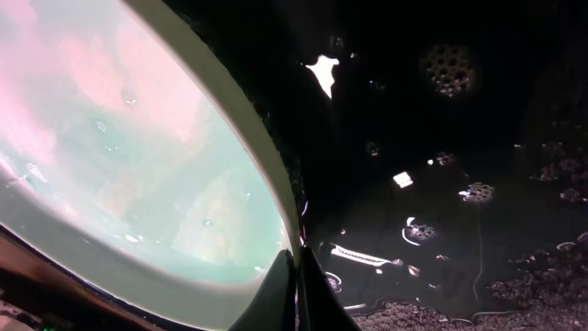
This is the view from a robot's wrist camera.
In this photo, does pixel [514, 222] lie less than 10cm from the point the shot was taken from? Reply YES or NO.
YES
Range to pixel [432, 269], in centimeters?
10.1cm
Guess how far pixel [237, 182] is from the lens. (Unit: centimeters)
10.2cm
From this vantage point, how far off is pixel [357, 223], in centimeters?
9.8cm
